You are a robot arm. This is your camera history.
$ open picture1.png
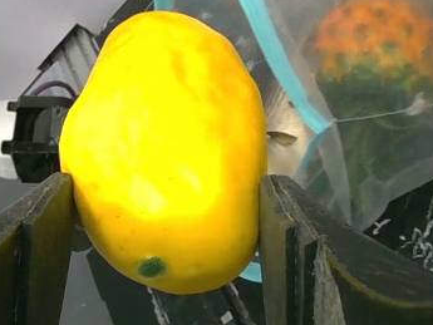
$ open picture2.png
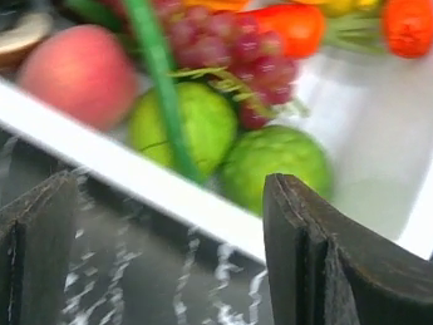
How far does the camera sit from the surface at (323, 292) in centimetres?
Roughly 8.8 centimetres

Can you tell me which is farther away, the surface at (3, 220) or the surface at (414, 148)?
The surface at (414, 148)

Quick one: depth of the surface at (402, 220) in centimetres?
Roughly 26.7 centimetres

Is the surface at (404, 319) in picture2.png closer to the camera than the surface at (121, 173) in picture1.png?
Yes

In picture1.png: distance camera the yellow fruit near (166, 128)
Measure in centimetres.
Roughly 13.9 centimetres

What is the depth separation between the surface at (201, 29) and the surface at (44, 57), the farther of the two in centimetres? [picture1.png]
Roughly 64.2 centimetres

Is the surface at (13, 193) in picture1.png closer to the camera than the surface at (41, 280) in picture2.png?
No

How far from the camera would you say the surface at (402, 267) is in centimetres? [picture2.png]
Roughly 8.3 centimetres

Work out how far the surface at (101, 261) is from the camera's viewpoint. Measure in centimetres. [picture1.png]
Roughly 59.7 centimetres

